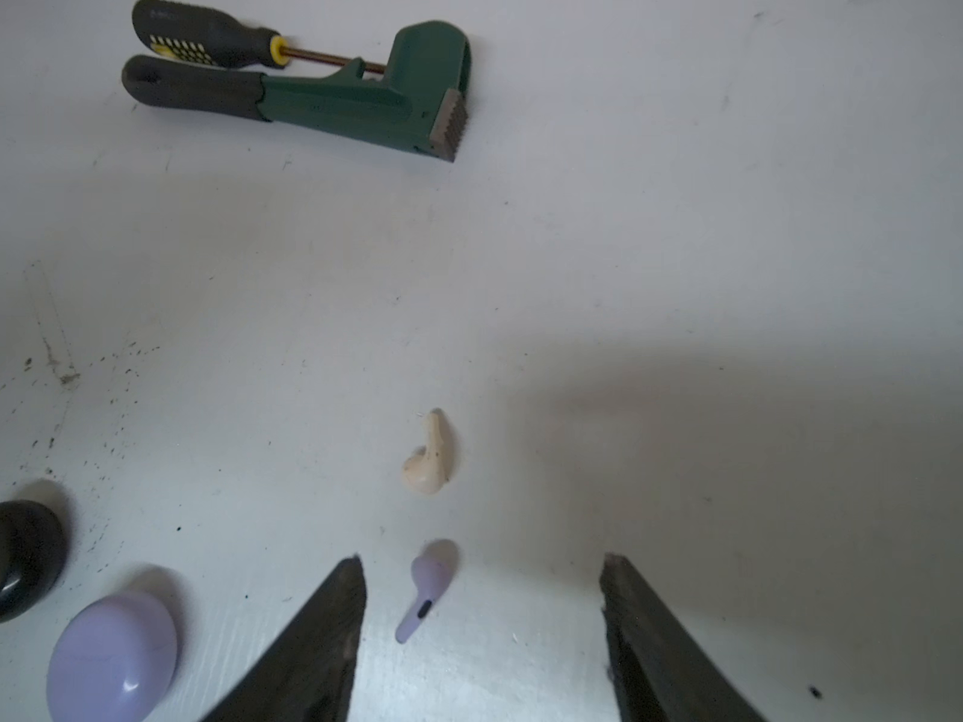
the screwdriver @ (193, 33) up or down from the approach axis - up
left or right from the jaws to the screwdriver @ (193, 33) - left
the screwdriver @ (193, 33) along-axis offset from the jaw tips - 227 millimetres
